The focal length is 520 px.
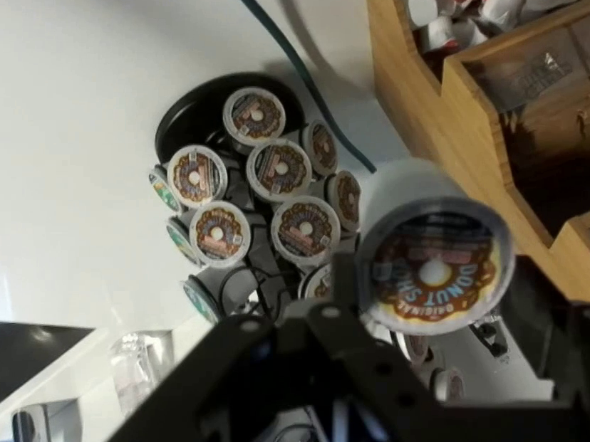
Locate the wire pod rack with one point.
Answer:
[193, 114]

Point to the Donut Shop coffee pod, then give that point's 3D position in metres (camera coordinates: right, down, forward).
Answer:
(435, 266), at (0.044, 0.014, 0.160)

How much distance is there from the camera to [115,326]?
0.79 meters

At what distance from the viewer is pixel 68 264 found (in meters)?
0.61

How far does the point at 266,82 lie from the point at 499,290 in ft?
1.19

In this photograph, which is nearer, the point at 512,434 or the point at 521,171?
the point at 512,434

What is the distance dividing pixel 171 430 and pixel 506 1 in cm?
44.9

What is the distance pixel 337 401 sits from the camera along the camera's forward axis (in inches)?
4.07

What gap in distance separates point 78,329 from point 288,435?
577 mm

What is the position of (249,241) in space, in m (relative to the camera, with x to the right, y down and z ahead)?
(-0.033, 0.015, 0.388)

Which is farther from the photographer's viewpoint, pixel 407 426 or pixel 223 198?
pixel 223 198

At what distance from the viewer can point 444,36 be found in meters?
0.40

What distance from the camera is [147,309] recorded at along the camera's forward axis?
30.52 inches

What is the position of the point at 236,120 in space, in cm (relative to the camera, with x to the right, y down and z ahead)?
(-4.6, -8.0, 42.4)

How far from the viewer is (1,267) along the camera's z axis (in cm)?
57.5

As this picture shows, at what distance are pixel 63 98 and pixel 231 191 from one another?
5.91 inches

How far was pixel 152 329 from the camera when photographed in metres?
0.84

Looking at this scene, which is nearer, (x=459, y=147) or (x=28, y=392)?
(x=459, y=147)

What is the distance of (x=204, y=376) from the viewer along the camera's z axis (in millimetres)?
100
